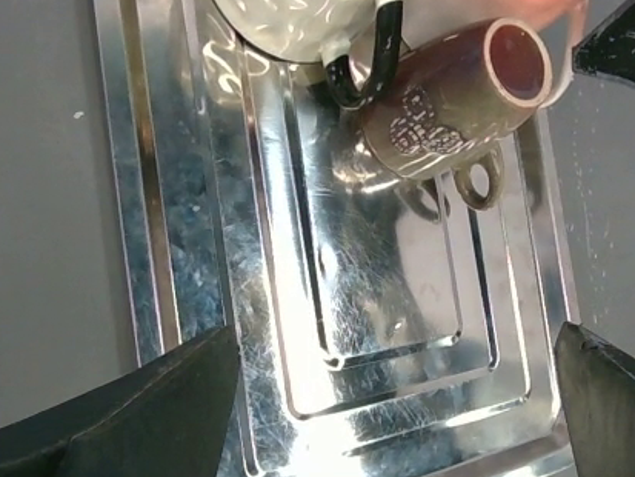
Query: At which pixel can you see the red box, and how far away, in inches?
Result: Not found.
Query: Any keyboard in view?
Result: No.
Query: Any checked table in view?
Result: No.
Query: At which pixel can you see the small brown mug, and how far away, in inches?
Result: (x=443, y=111), 10.8 inches
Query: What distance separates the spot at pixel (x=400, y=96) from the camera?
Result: 11.4 inches.
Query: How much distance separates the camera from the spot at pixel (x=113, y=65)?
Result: 10.7 inches.
